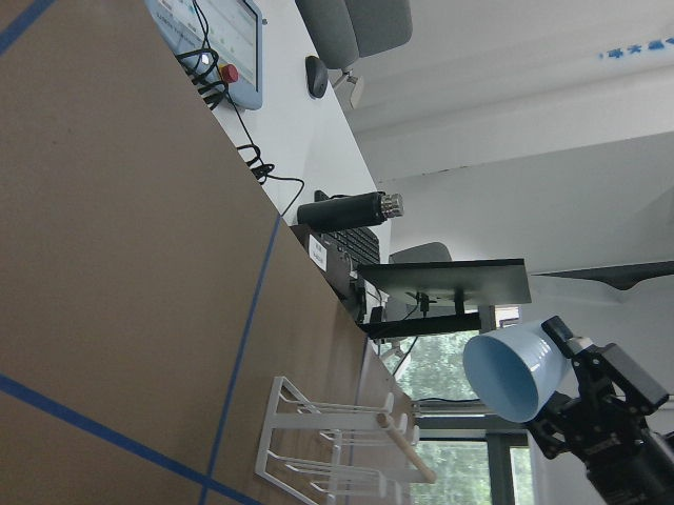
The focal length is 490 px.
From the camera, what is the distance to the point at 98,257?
443 millimetres

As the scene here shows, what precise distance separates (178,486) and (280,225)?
40.0cm

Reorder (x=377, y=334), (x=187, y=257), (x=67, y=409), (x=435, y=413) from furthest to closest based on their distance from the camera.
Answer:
(x=435, y=413)
(x=377, y=334)
(x=187, y=257)
(x=67, y=409)

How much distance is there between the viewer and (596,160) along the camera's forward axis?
2132mm

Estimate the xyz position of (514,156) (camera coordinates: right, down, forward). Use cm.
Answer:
(79.2, -44.5, 219.3)

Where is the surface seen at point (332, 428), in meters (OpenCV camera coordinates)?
(-0.007, 0.221, 0.624)

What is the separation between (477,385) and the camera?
521 mm

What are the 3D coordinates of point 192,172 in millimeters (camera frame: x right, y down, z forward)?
(-173, -99, 582)

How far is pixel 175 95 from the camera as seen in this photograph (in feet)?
1.86

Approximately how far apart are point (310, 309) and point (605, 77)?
202.4cm

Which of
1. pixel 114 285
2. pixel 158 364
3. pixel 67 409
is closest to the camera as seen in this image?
pixel 67 409

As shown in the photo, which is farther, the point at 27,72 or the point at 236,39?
the point at 236,39

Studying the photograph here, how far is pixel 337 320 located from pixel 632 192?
1935mm

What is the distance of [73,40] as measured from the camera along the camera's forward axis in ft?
1.45

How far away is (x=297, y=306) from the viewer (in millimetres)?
791

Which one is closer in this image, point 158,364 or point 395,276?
point 158,364

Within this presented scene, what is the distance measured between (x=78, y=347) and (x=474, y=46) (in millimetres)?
2571

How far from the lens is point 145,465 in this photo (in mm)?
463

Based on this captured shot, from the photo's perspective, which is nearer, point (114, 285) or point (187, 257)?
point (114, 285)

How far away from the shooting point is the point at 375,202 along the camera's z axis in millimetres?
1006

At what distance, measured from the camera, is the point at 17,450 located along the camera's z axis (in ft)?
1.16

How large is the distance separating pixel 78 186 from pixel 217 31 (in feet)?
1.60

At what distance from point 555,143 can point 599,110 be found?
0.822ft
